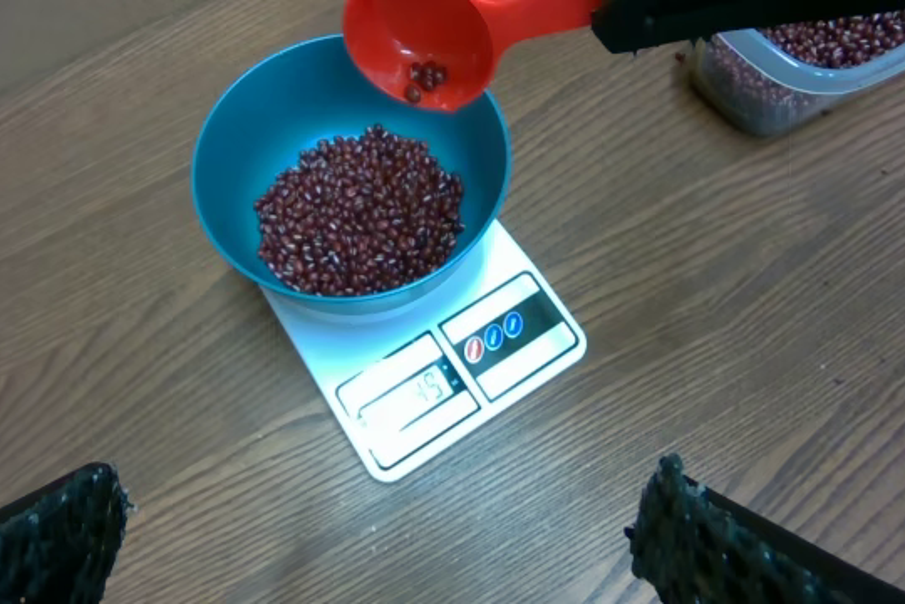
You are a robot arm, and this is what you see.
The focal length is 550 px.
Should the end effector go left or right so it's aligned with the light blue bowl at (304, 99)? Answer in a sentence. For the light blue bowl at (304, 99), it's left.
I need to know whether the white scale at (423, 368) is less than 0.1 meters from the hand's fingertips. no
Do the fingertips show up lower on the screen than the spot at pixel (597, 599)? No.
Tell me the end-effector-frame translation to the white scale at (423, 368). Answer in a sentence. The gripper should go 0.021 meters to the right, 0.105 meters down and 0.204 meters forward.
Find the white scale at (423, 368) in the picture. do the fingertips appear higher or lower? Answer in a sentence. In the picture, the fingertips appear lower than the white scale at (423, 368).
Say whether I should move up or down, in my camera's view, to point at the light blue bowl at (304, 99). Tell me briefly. Needs to go up.
